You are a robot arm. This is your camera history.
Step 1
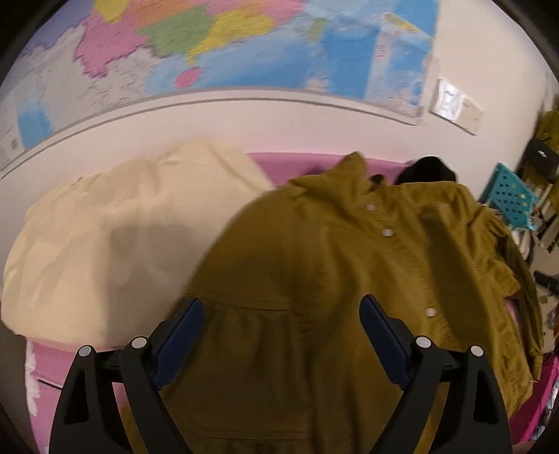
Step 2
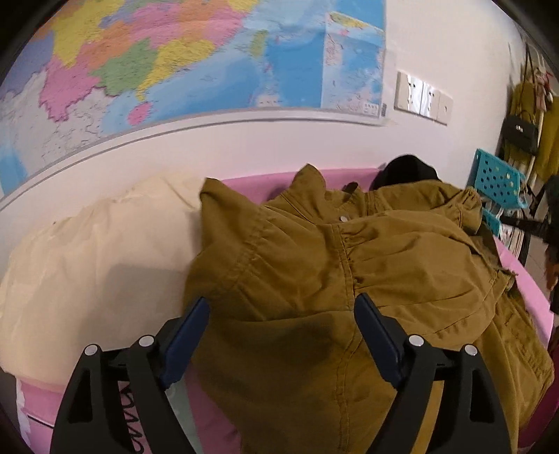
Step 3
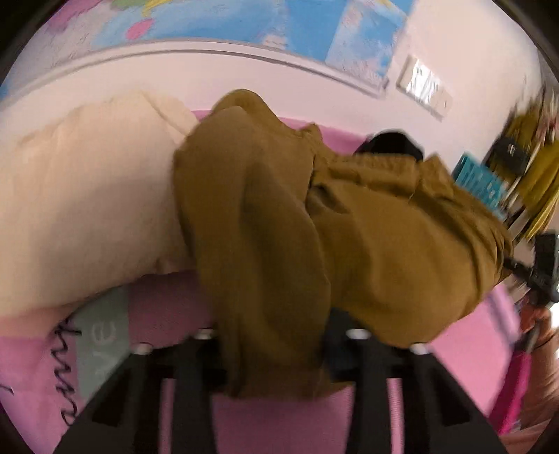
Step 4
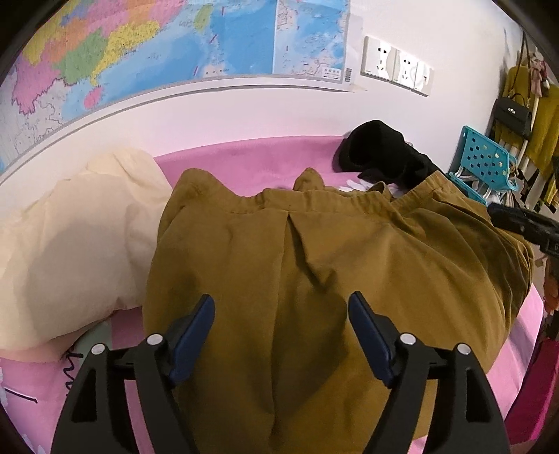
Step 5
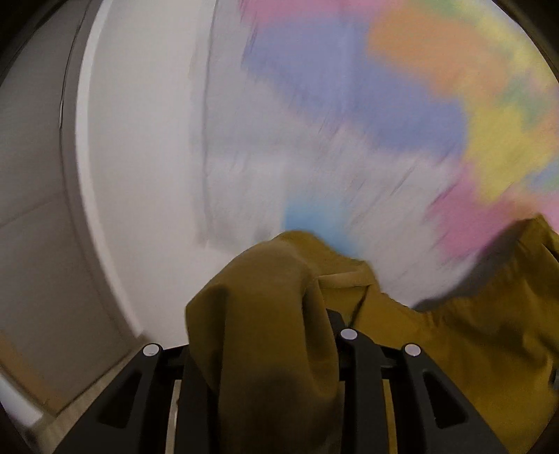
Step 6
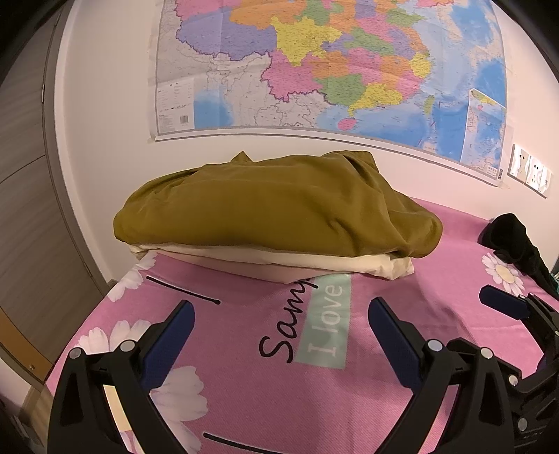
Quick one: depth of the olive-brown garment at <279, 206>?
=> Depth: 23.1 cm.
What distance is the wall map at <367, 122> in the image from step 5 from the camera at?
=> Around 20.1 cm.
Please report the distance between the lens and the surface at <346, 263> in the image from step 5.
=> The depth is 24.0 cm.
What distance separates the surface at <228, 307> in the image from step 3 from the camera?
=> 8.2 cm, roughly.
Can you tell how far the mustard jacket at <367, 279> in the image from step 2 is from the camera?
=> Somewhere near 17.9 cm.
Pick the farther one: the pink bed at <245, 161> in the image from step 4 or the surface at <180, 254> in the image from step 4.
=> The pink bed at <245, 161> in the image from step 4, I'd say.
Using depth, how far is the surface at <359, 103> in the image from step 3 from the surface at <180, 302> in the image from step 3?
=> I get 43.6 cm.
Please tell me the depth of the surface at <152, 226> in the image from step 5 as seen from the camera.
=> Close to 50.3 cm.
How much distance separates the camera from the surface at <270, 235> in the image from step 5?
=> The camera is 32.9 cm from the surface at <270, 235> in the image from step 5.
